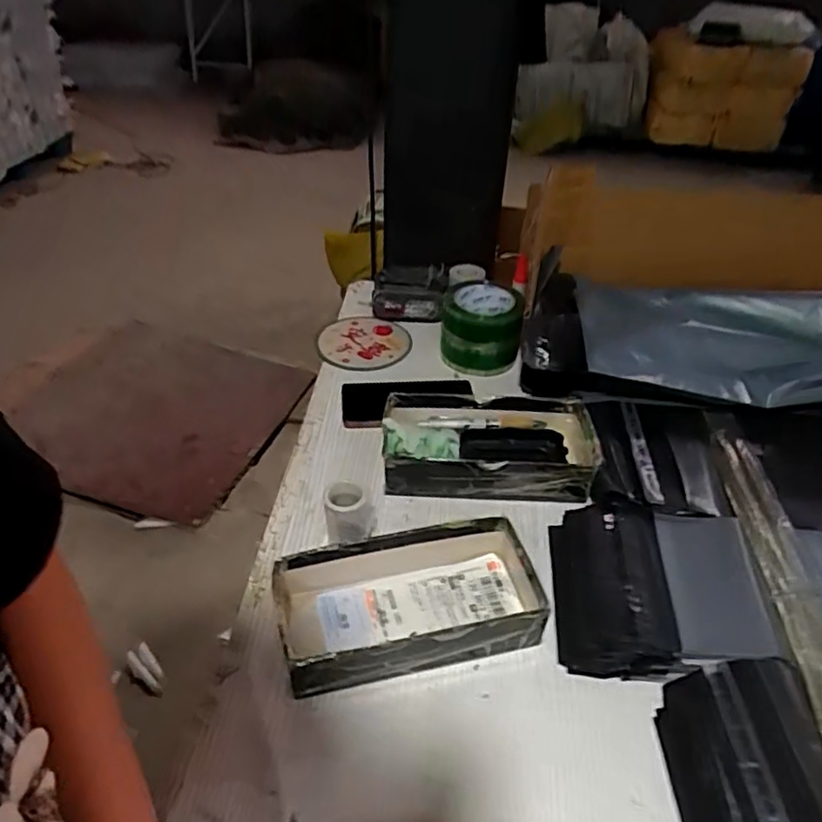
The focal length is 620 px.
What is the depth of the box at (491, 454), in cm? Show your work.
Endpoints: (381, 448), (603, 457)
Real size ≈ 24.4 cm
Size in the image = √((603 - 381)² + (457 - 448)²) = 222 px
Depth = focal length × real size / size in the image = 620 × 24.4 / 222 = 68.1 cm
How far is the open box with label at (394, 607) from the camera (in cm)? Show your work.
Endpoints: (278, 630), (536, 573)
Real size ≈ 22.7 cm
Size in the image = √((536 - 278)² + (630 - 573)²) = 264 px
Depth = focal length × real size / size in the image = 620 × 22.7 / 264 = 53.3 cm
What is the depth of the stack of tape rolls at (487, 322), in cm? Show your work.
Endpoints: (484, 281), (484, 376)
Real size ≈ 12.9 cm
Size in the image = 376 - 281 = 95 px
Depth = focal length × real size / size in the image = 620 × 12.9 / 95 = 84.2 cm
